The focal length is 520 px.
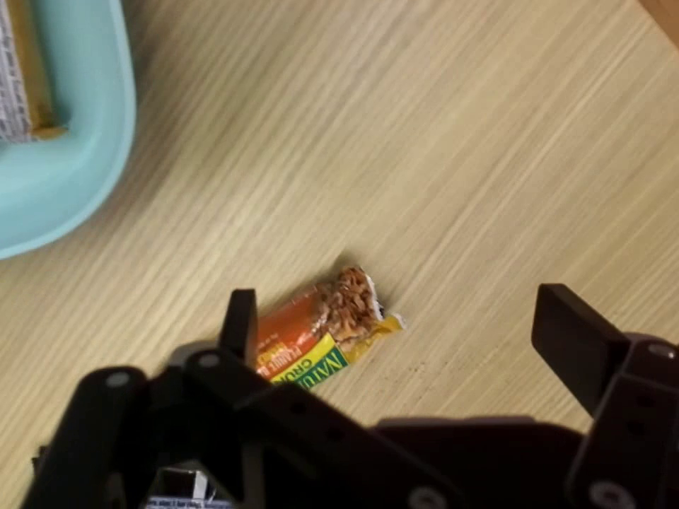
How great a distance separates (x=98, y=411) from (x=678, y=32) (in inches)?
12.33

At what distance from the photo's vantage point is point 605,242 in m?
0.308

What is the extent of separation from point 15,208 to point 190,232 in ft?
0.245

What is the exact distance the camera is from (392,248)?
0.895ft

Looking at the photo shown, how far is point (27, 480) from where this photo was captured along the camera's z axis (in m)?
0.264

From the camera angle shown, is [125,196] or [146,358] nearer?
[125,196]

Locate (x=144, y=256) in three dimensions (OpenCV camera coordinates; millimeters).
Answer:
(-93, 1, 239)

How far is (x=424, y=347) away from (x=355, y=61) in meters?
0.161

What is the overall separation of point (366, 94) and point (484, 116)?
63 millimetres

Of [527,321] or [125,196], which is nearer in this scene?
[125,196]

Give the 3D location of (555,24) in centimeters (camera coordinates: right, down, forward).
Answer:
(10.2, -10.9, 25.3)

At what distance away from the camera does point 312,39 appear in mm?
225

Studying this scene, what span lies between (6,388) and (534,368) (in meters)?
0.296

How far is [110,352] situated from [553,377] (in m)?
0.263

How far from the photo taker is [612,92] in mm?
274

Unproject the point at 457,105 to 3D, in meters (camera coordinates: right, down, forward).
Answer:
(0.056, -0.072, 0.254)

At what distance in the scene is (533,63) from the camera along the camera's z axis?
0.843ft

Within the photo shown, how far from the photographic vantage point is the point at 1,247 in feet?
0.633

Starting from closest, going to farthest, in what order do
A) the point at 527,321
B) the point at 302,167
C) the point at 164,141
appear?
1. the point at 164,141
2. the point at 302,167
3. the point at 527,321

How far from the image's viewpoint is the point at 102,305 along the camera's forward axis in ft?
0.793

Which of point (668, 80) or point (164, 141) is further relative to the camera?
point (668, 80)

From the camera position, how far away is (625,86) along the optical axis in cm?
27.5

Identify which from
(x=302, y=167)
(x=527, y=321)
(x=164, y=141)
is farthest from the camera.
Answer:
(x=527, y=321)
